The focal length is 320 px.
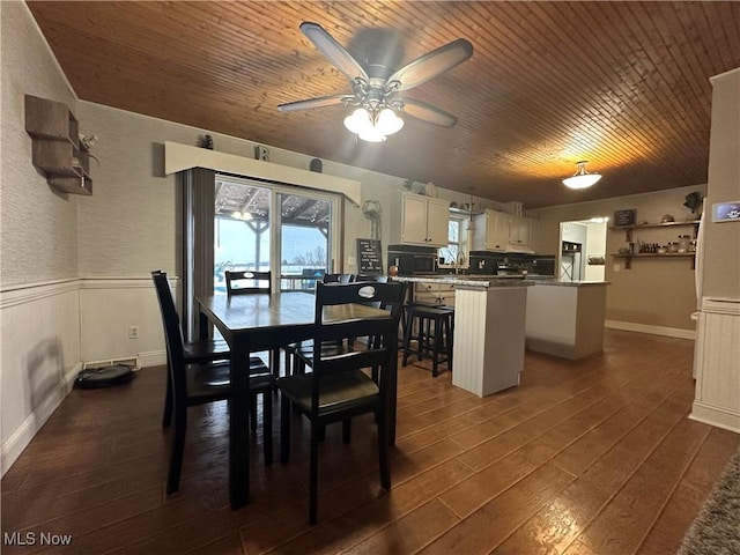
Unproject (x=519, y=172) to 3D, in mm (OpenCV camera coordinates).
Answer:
(2230, -1558, 4699)

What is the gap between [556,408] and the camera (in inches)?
95.6

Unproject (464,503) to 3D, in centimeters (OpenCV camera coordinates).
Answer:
(42, 102, 142)

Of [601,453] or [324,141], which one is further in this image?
[324,141]

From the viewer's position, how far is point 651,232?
5.60 meters

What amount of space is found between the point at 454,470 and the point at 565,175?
4.74m

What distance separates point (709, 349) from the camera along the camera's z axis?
7.54 ft

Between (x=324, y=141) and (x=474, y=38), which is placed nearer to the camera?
(x=474, y=38)

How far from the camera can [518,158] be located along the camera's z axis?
412 cm

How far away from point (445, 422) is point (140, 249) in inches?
125

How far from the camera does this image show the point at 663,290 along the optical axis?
215 inches

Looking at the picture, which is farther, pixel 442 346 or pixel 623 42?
pixel 442 346

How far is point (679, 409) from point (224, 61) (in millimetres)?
4271

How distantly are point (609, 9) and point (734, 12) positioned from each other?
68 centimetres

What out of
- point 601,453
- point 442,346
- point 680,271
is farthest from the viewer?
point 680,271

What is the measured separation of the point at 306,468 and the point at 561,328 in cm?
342

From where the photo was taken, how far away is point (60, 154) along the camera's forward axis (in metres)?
2.00

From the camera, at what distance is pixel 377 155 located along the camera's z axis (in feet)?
13.5

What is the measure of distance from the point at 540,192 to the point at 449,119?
4.43 m

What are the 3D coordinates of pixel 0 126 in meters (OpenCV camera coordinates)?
(-1.82, -0.74, 1.56)

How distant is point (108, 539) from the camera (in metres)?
1.20

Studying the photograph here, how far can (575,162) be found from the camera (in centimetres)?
421

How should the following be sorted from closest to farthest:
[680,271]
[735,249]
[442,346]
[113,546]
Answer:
[113,546] → [735,249] → [442,346] → [680,271]
